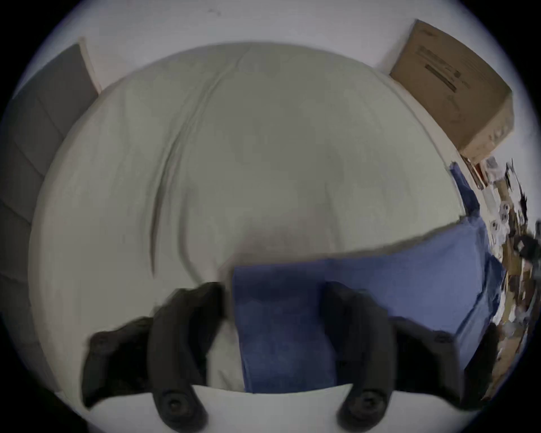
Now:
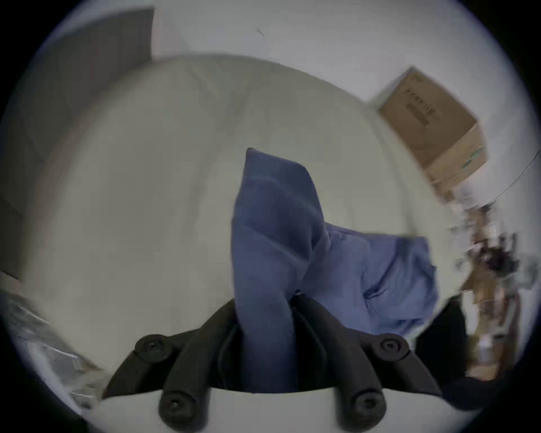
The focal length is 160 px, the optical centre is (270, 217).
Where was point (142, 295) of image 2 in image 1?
out of view
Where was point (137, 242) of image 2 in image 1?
out of view
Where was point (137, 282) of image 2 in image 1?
out of view
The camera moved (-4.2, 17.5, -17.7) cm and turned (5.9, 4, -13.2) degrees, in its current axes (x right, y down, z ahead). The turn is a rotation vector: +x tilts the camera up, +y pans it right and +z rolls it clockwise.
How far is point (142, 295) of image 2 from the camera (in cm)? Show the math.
Match in image 1: out of view, so can't triangulate
Depth ≈ 13.2 cm
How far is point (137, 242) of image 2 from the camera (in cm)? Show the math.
Match in image 1: out of view, so can't triangulate
Depth ≈ 15.2 cm
